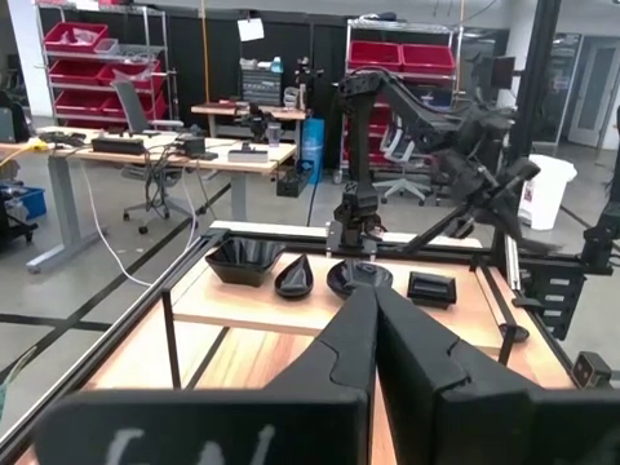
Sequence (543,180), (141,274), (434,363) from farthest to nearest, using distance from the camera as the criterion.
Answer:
(543,180), (141,274), (434,363)

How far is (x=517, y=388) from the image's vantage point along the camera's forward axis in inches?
2.15

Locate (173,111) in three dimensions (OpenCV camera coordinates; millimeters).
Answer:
(-1290, -1151, 4083)

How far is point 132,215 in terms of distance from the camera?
3.44 meters

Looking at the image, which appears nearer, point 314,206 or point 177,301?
point 177,301

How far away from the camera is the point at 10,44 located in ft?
13.65

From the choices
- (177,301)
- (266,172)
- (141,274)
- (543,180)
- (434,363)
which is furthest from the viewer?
(543,180)

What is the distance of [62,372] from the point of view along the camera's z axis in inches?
70.37

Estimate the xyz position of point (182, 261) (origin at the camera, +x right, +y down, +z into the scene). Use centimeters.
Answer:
(-29.0, 6.7, 98.1)

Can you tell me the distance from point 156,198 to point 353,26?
2.25 m

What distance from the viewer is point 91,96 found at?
388.1 centimetres

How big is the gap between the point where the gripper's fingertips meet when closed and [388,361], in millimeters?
21

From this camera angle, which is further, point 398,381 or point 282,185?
point 282,185

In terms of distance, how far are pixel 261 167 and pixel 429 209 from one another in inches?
84.94

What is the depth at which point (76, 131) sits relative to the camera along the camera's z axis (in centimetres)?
255.2

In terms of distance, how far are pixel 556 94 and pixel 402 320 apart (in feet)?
18.37

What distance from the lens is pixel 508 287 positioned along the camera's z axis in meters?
0.89

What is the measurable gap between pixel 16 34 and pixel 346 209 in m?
4.53

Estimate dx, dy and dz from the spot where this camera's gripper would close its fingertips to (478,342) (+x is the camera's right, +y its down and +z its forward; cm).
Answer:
(17.5, 10.6, 35.6)

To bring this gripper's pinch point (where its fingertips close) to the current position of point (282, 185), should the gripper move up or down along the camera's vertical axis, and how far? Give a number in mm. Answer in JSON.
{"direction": "up", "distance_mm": 278}

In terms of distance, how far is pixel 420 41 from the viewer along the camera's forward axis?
370.1cm

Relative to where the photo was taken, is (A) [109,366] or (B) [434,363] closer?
(B) [434,363]

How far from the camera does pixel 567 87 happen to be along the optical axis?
15.089 ft

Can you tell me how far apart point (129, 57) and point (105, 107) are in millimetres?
495

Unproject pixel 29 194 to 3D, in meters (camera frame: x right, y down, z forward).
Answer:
(-2.024, -0.275, 3.149)

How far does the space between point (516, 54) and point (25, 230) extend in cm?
416.1

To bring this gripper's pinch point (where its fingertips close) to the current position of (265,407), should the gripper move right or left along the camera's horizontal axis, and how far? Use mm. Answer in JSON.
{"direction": "left", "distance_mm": 22}
